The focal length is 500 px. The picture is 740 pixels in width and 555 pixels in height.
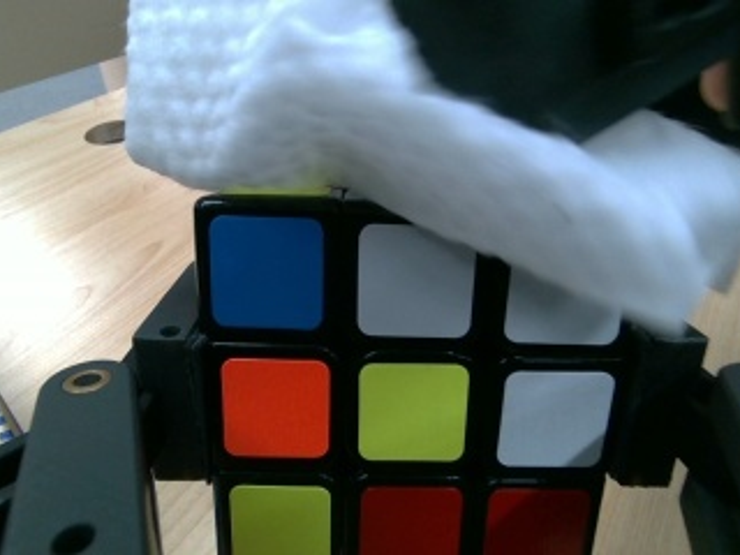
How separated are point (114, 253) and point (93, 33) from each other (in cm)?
157.2

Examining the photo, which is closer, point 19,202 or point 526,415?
point 526,415

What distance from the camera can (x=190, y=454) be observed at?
75mm

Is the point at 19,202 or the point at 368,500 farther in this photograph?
the point at 19,202

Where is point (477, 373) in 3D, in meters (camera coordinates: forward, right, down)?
(0.076, 0.016, 0.014)

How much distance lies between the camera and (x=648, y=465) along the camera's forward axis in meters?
0.08

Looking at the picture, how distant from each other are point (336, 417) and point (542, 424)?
0.102ft

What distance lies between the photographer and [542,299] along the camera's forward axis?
75 millimetres

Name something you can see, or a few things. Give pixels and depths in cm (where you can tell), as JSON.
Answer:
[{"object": "scrambled colour cube", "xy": [410, 382], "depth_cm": 7.6}, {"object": "wipe", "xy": [452, 163]}]

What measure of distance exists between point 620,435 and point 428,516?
0.03 meters

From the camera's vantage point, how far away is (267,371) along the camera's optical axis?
75mm

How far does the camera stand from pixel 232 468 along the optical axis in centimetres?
7.8

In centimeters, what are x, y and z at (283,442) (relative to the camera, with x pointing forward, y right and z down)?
(7.7, -1.4, 2.6)

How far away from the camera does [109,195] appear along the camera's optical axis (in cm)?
34.2

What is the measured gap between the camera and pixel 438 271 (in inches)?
2.89

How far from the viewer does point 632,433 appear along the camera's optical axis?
3.05 inches

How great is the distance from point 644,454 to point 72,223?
13.46 inches

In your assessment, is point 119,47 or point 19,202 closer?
point 19,202
